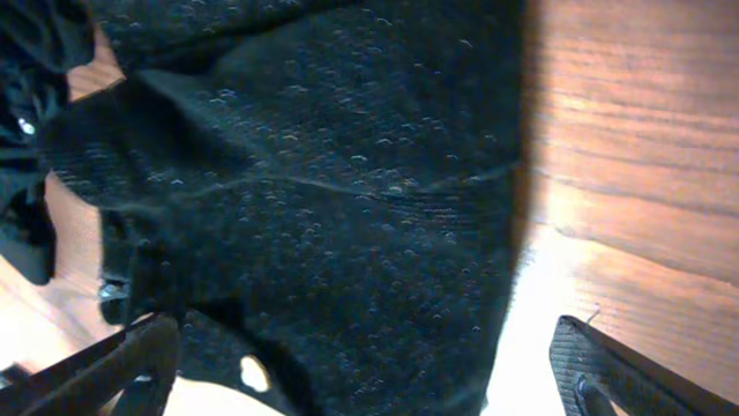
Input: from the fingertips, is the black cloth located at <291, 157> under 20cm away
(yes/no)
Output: Yes.
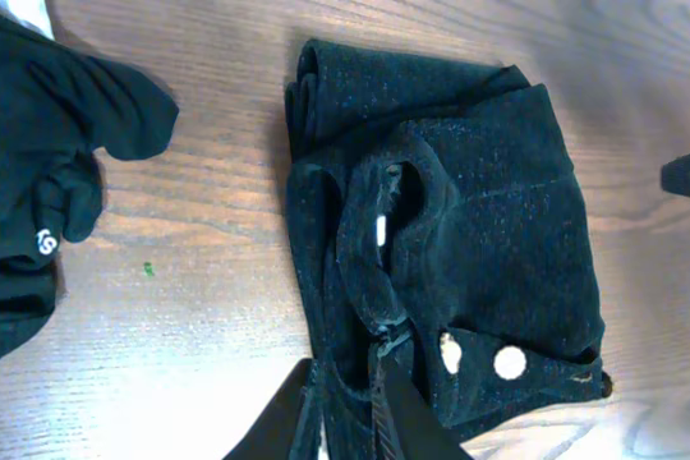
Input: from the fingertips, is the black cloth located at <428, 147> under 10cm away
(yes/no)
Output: No.
